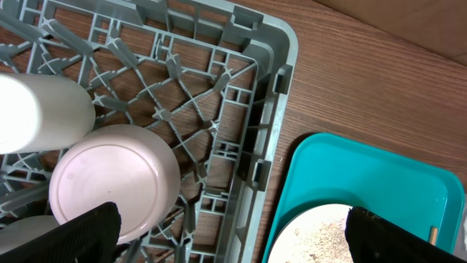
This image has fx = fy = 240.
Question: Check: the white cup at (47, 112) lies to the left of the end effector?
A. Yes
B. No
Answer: A. Yes

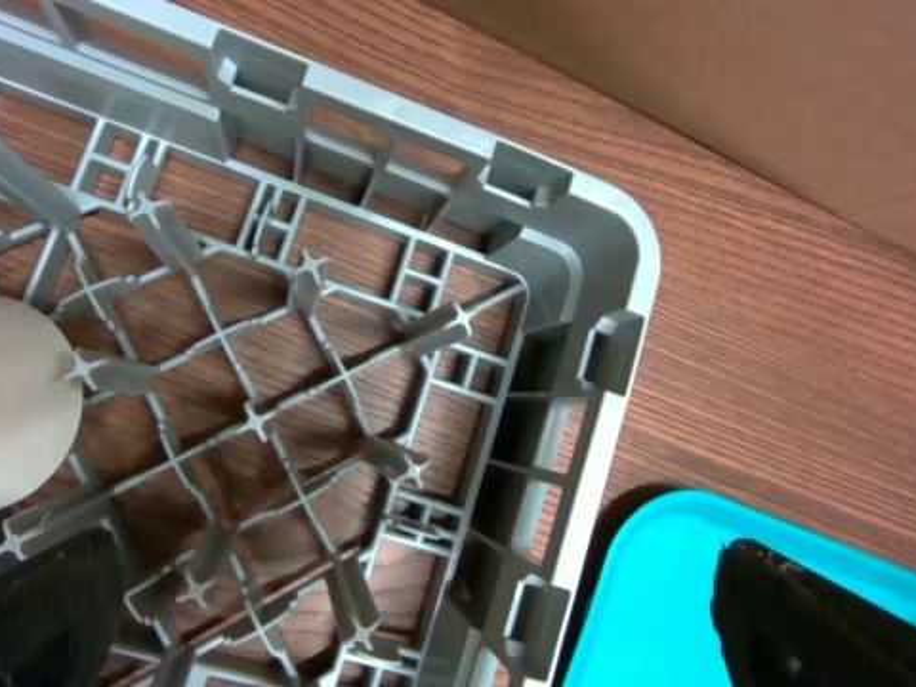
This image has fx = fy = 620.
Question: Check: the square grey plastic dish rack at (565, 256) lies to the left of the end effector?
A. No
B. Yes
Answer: A. No

